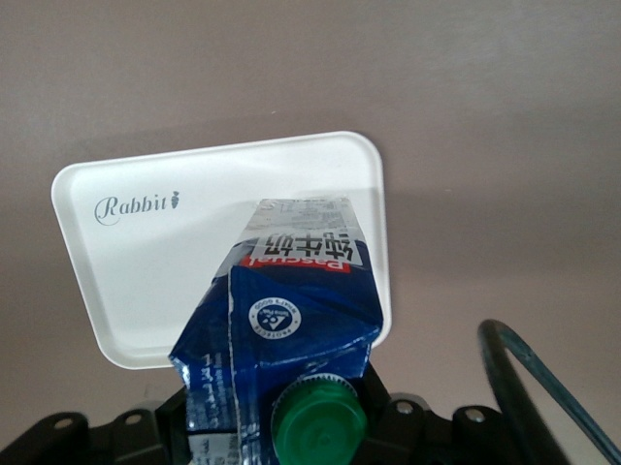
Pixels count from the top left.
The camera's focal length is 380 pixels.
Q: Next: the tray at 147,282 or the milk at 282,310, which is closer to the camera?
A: milk
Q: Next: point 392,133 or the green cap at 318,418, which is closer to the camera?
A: green cap at 318,418
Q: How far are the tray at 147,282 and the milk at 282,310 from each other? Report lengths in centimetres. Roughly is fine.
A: 30
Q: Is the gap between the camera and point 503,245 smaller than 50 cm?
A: Yes
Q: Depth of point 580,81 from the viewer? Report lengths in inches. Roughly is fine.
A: 12
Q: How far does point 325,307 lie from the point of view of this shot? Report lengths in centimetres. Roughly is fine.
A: 12
